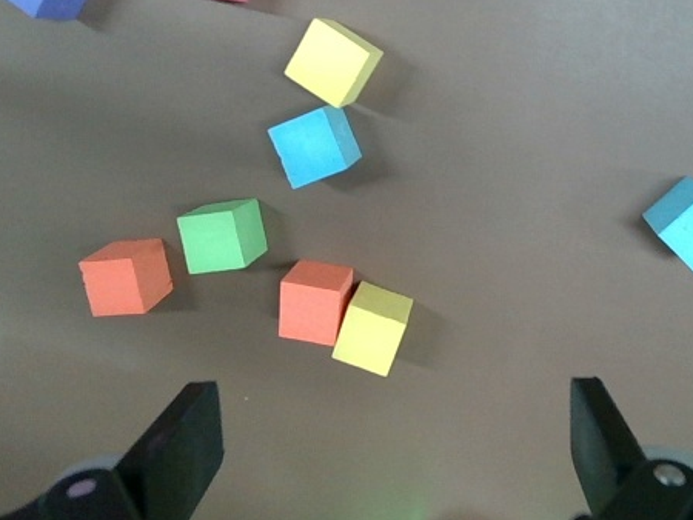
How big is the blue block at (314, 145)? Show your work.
Real size ~ 7.2 cm
Edges: (282, 159), (352, 130)
Apparent size = sqrt((352 - 282)**2 + (159 - 130)**2) = 76 px
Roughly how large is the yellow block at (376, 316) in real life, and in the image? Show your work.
Real size ~ 8.3 cm
Edges: (358, 367), (387, 289)
Apparent size = sqrt((387 - 358)**2 + (367 - 289)**2) = 83 px
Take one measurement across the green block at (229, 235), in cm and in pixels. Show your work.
Real size ~ 8.0 cm
Edges: (184, 245), (263, 228)
Apparent size = sqrt((263 - 184)**2 + (245 - 228)**2) = 81 px
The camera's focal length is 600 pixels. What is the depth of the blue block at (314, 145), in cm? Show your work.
Depth = focal length * real size / apparent size = 600 * 7.2 / 76 = 56.8 cm
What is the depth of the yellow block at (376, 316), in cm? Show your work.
Depth = focal length * real size / apparent size = 600 * 8.3 / 83 = 60.0 cm
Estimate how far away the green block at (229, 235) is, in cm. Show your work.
Depth = focal length * real size / apparent size = 600 * 8.0 / 81 = 59.3 cm
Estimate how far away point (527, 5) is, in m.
0.56
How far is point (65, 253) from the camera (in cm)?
67.8
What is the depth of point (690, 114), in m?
0.57
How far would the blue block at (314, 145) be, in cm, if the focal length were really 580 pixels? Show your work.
Depth = focal length * real size / apparent size = 580 * 7.2 / 76 = 54.9 cm
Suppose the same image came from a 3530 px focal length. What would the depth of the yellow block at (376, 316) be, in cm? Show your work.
Depth = focal length * real size / apparent size = 3530 * 8.3 / 83 = 353.0 cm
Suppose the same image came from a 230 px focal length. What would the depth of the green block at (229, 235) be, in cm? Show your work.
Depth = focal length * real size / apparent size = 230 * 8.0 / 81 = 22.7 cm
